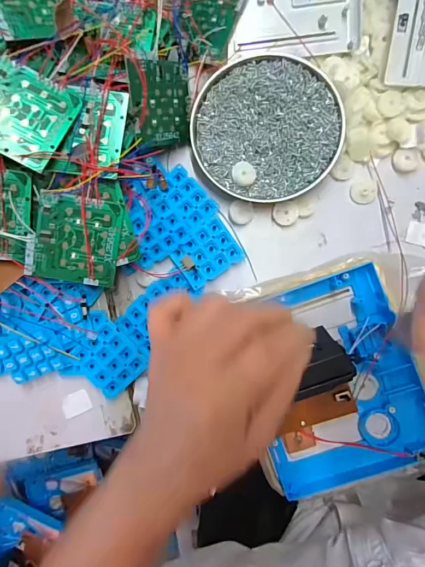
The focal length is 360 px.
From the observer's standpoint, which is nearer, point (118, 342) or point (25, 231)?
point (25, 231)

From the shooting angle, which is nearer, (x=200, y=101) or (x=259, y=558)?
(x=259, y=558)

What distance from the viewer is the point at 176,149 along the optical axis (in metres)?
0.352

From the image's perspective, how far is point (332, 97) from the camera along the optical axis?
0.324 meters

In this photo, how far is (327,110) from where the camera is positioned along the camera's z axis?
32.5 cm

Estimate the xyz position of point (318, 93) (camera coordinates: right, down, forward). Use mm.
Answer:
(96, -175, 325)

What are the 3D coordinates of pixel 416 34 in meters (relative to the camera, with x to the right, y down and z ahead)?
(0.181, -0.222, 0.319)

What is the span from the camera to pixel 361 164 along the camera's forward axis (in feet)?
1.123

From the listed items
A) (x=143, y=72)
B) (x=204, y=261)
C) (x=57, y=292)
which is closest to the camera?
(x=143, y=72)

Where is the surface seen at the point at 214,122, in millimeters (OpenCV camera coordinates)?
(1, -155, 336)

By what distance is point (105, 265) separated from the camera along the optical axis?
298 millimetres

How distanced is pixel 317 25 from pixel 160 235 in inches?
9.59

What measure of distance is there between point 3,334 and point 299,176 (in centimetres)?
31.0

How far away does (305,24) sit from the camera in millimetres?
327

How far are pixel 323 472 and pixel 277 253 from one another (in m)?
0.195

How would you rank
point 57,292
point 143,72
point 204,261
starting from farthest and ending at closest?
1. point 204,261
2. point 57,292
3. point 143,72

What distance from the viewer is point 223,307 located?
20.7 cm

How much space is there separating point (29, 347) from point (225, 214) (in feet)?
0.723

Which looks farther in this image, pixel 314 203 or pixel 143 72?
pixel 314 203

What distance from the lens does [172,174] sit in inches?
13.44

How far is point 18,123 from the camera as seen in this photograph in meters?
0.254

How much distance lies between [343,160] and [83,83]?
242 mm

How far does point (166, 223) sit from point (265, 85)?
0.159 meters
